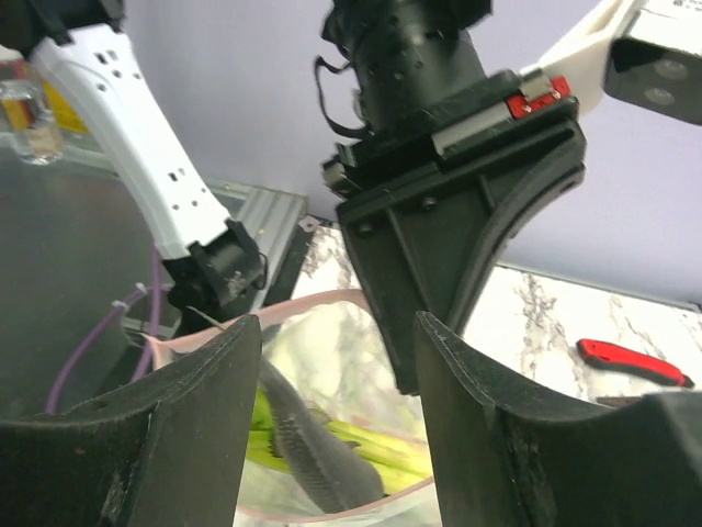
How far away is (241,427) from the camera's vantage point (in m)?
0.12

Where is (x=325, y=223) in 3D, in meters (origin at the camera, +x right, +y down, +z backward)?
(-0.047, -0.069, -0.704)

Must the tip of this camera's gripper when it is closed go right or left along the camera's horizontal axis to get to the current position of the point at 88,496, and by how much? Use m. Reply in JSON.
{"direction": "left", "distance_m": 0.029}

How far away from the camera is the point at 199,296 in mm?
416

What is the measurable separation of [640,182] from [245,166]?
0.60 meters

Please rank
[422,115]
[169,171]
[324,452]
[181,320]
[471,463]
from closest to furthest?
1. [471,463]
2. [422,115]
3. [324,452]
4. [169,171]
5. [181,320]

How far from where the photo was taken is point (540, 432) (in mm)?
49

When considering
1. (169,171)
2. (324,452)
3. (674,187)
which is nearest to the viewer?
(324,452)

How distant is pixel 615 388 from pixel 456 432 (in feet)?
1.88

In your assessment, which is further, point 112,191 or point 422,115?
point 112,191

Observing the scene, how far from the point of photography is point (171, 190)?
382mm

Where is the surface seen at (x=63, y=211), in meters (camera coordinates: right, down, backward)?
(-0.419, -0.078, -0.613)

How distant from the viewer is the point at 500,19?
505mm

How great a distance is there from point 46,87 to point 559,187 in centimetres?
74.3

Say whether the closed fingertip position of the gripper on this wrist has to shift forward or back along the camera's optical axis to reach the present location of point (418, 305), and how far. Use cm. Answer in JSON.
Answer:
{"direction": "forward", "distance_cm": 3.3}

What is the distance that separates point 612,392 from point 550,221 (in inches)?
10.54

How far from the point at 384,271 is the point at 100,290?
18.63 inches

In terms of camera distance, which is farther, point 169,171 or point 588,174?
point 588,174

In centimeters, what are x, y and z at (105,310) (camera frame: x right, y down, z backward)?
(-29.6, 5.3, -51.0)

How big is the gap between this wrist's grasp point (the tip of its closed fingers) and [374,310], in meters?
0.04

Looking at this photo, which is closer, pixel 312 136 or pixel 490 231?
pixel 490 231

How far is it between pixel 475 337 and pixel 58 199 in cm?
63.1

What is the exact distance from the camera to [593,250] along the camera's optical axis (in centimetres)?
70.1

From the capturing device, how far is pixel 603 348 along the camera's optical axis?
0.57 m

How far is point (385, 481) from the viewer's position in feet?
1.13

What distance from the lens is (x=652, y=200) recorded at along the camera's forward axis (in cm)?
62.7

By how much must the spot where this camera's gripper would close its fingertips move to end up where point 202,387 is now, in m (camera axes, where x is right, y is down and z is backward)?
(-0.026, 0.006, 0.059)
